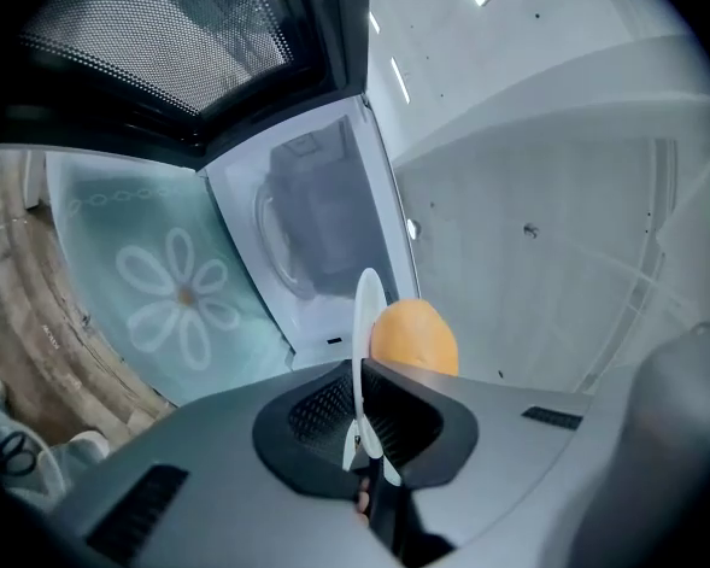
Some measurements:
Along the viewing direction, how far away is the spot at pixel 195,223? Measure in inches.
7.2 inches from the camera.
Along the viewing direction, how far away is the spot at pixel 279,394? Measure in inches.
2.6 inches from the camera.
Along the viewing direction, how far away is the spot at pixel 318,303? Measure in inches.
14.3 inches from the camera.
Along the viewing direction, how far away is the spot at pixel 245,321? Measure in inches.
9.4 inches from the camera.
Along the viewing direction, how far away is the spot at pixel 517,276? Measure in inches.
87.0 inches from the camera.
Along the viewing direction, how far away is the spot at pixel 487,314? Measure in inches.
126.1 inches from the camera.
